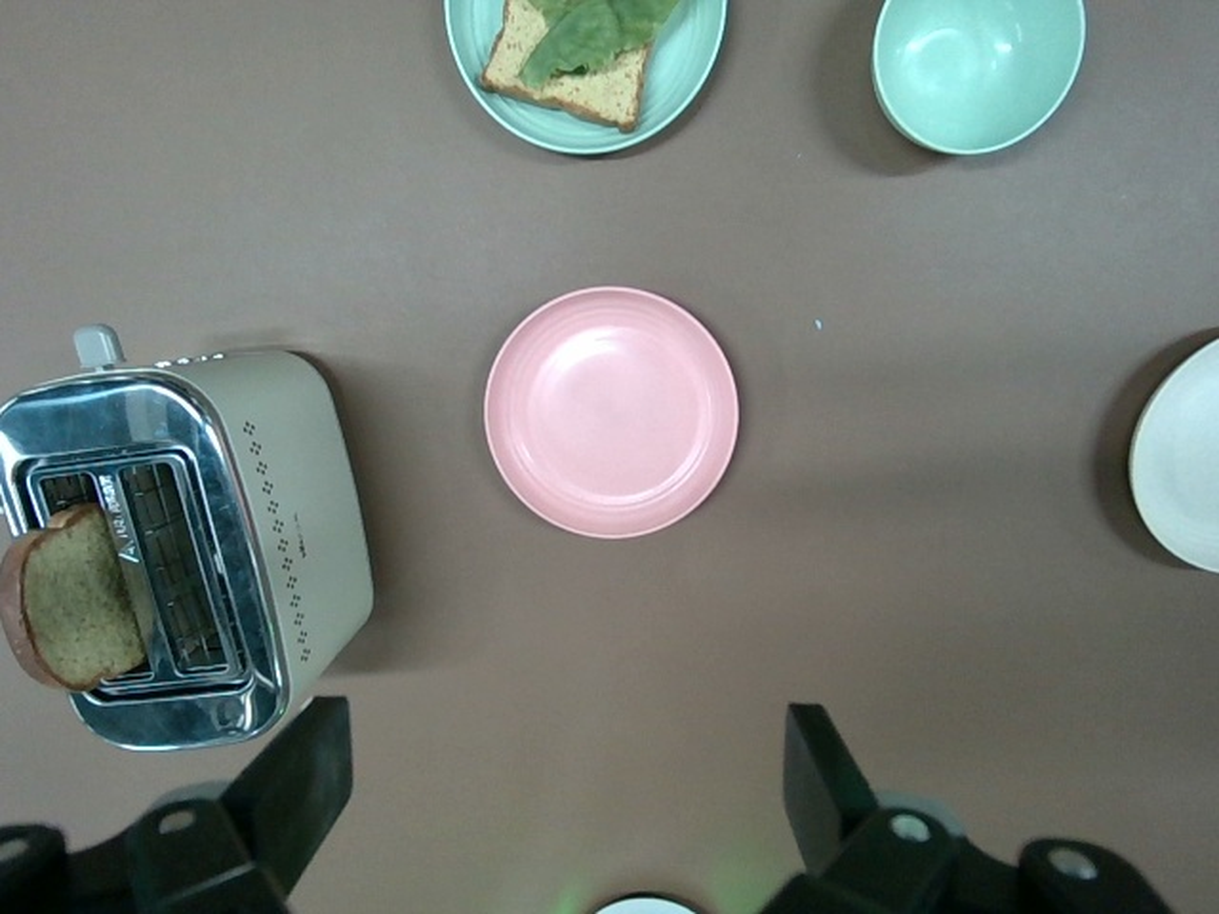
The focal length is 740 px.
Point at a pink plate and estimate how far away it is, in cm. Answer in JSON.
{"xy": [610, 412], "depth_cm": 59.7}
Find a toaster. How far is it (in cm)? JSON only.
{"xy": [193, 543], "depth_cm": 47.3}
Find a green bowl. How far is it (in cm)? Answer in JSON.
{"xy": [976, 65], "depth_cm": 51.6}
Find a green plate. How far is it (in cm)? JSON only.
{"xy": [671, 86], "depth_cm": 53.1}
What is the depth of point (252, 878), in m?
0.090
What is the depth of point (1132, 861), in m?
0.657
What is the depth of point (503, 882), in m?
0.699
